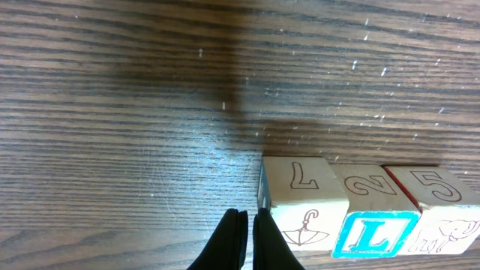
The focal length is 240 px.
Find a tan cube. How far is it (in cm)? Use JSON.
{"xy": [302, 195], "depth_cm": 9.3}
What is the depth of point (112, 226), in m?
0.14
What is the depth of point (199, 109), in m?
0.10
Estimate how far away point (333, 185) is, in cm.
9.9
